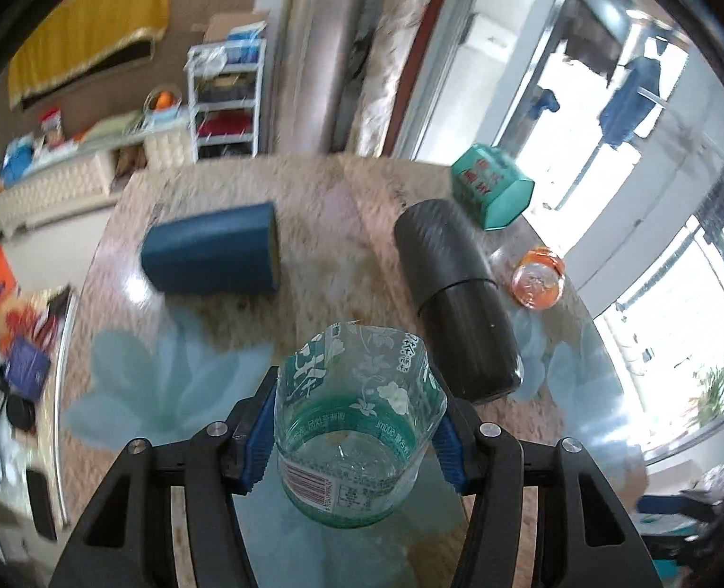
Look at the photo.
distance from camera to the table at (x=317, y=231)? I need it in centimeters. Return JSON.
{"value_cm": 29.9}
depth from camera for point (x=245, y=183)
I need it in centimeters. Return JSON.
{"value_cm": 32.5}
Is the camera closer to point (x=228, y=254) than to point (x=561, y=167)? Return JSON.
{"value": true}
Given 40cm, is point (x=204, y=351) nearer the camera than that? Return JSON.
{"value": true}
